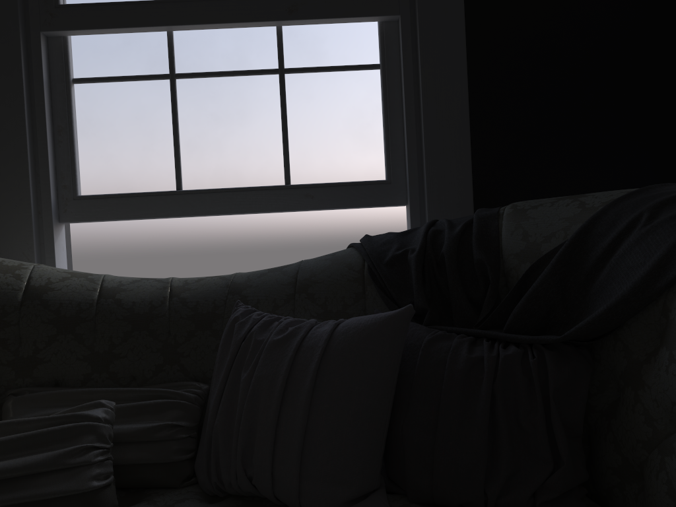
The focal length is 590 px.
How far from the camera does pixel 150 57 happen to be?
2.30 m

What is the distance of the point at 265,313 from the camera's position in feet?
5.08

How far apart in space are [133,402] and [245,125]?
121 cm

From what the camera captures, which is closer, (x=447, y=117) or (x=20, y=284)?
(x=20, y=284)

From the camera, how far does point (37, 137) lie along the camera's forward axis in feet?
7.28

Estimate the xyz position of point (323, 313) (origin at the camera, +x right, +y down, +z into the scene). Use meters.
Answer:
(-0.04, 0.14, 1.66)

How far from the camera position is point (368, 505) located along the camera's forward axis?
1.23m

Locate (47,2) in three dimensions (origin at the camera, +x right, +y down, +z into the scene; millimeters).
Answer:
(-1093, -988, 2205)

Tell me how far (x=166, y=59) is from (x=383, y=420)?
1.71 metres

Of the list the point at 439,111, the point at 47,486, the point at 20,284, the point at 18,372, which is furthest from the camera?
the point at 439,111

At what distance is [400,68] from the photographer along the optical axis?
2290 millimetres

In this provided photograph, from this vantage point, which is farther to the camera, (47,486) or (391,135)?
(391,135)

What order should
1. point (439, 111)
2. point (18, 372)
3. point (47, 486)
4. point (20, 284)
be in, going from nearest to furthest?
point (47, 486), point (18, 372), point (20, 284), point (439, 111)

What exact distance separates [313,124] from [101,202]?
2.90ft

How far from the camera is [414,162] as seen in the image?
88.4 inches

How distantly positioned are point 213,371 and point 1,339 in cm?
62

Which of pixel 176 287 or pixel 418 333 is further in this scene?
pixel 176 287

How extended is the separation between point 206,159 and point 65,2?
0.79 meters

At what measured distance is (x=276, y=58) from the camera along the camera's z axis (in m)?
2.31

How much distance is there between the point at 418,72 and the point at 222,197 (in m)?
0.90

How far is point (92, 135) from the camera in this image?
2.30 metres

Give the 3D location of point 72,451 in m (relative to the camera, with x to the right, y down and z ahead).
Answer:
(-0.57, 0.40, 1.26)

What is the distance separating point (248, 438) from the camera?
132 cm
